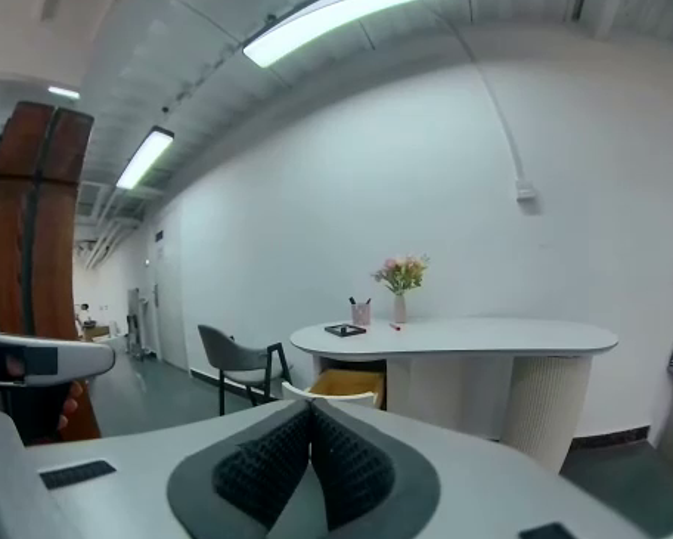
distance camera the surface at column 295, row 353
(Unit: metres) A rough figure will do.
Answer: 1.53 m
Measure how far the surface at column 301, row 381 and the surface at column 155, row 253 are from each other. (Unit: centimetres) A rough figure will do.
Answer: 308 cm
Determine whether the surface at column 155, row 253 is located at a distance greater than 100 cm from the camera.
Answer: Yes
